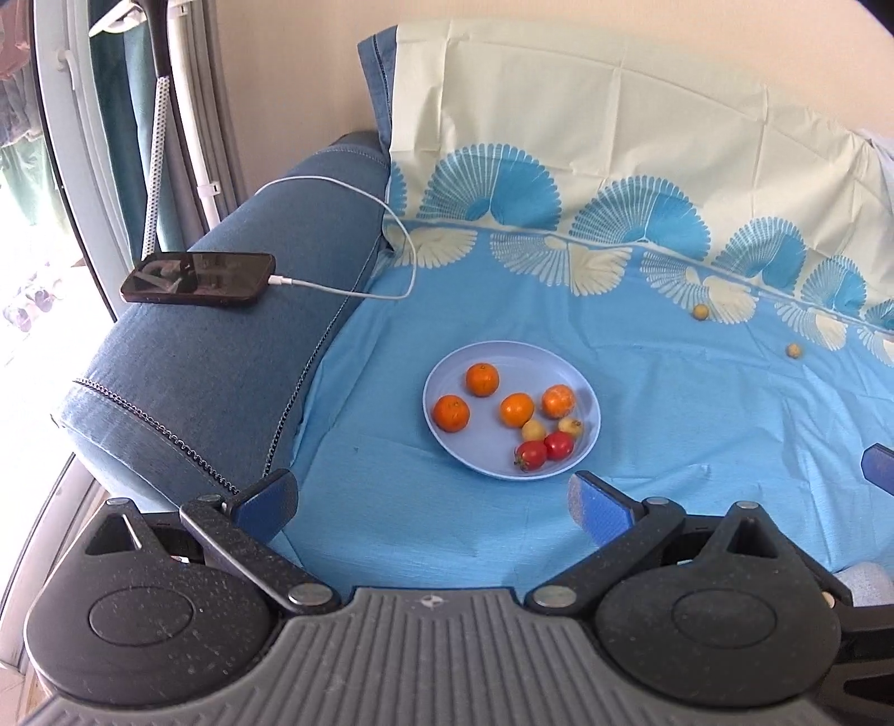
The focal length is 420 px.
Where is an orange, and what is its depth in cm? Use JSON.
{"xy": [482, 379], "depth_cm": 45.7}
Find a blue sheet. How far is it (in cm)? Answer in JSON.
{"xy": [712, 419], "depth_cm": 44.4}
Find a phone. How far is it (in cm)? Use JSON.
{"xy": [175, 278], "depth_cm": 34.0}
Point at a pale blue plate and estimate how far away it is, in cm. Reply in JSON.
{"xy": [485, 444], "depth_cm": 42.1}
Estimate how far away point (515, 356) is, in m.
0.50
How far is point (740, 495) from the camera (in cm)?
35.9
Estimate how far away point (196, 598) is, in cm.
5.1
